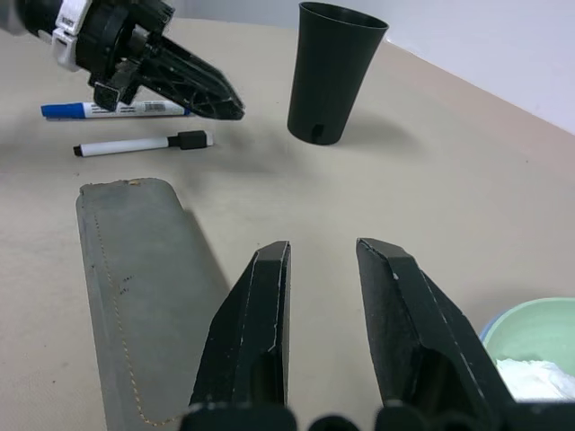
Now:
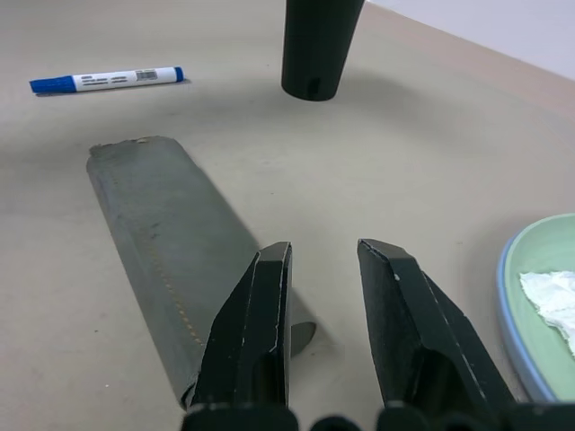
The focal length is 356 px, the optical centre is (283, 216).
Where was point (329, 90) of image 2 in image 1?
[334, 133]
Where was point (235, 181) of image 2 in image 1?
[223, 227]
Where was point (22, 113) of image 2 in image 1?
[29, 138]
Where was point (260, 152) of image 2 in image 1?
[253, 196]
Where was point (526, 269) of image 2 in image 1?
[505, 354]
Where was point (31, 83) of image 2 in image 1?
[43, 107]
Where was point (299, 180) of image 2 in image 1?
[287, 231]
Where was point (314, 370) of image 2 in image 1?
out of view
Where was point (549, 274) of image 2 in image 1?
[529, 362]
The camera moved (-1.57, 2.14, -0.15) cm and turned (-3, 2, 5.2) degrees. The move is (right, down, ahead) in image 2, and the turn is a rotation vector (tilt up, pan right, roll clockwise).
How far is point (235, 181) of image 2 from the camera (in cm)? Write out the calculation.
Match in image 1: (223, 227)
Lens distortion: small
With the camera's turn undone = (223, 227) rotated by (3, -2, -5.2) degrees = (211, 214)
Disparity in y = 214 - 181 = 33 px
Pixels from centre = 214 - 216 = -2 px
Depth = (focal length * move down - pixels from centre * move ahead) / disparity = (356 * 2.14 - (-2) * (-0.15)) / 33 = (761.84 - 0.3) / 33 = 761.54 / 33 = 23.1 cm
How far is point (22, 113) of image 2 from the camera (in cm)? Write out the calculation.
Match in image 1: (29, 138)
Lens distortion: small
With the camera's turn undone = (29, 138) rotated by (3, -2, -5.2) degrees = (-1, 141)
Disparity in y = 141 - 113 = 28 px
Pixels from centre = 141 - 216 = -75 px
Depth = (focal length * move down - pixels from centre * move ahead) / disparity = (356 * 2.14 - (-75) * (-0.15)) / 28 = (761.84 - 11.25) / 28 = 750.59 / 28 = 26.8 cm
